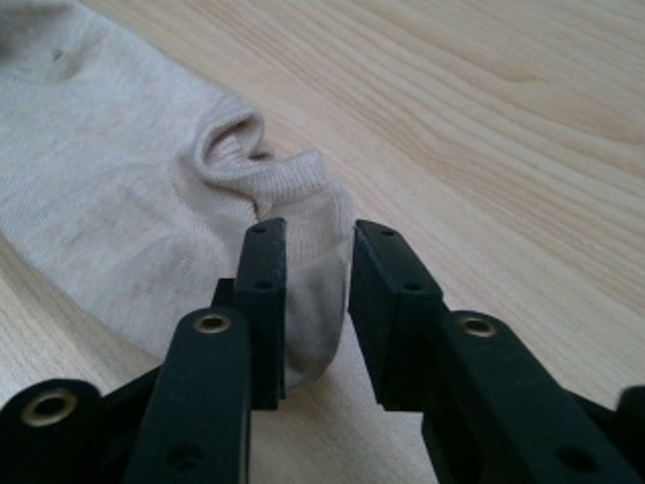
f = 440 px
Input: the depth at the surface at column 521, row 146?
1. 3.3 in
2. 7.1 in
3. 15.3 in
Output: 2
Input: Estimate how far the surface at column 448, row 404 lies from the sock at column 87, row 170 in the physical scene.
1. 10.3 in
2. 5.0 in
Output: 2
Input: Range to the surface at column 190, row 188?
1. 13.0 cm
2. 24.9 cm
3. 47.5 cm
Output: 1
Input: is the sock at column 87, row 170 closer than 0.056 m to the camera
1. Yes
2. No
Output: 2
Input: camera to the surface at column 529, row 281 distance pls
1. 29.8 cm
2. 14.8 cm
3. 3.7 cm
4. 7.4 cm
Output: 2
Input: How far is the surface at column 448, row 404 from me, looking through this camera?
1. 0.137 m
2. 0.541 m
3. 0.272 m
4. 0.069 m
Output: 4
